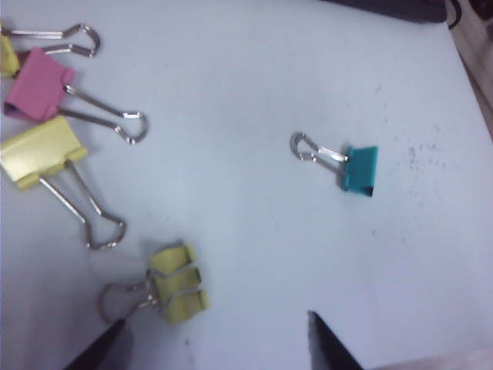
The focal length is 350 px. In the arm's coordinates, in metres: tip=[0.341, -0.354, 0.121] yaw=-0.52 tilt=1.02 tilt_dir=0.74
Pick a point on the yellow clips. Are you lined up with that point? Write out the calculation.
Yellow clips: pixel (179, 283)
Spot straight below the gripper: (177, 331)
Error right in the picture ≈ -0.004 m
Error up in the picture ≈ 0.016 m
Picture right, in the arm's axes = (cos(yaw), sin(yaw)) = (cos(-0.52), sin(-0.52)) = (0.868, -0.497)
Picture up, in the arm's axes = (-sin(yaw), cos(yaw)) = (0.497, 0.868)
Move = error right · picture right + error up · picture up = -0.004 · (0.868, -0.497) + 0.016 · (0.497, 0.868) = (0.004, 0.016) m
Goal = tip + move = (0.341, -0.354) + (0.004, 0.016) = (0.345, -0.338) m
Distance to move = √(0.004² + 0.016²) = 0.016 m
Lined up (within 0.02 m)? 0.016 < 0.02, so yes
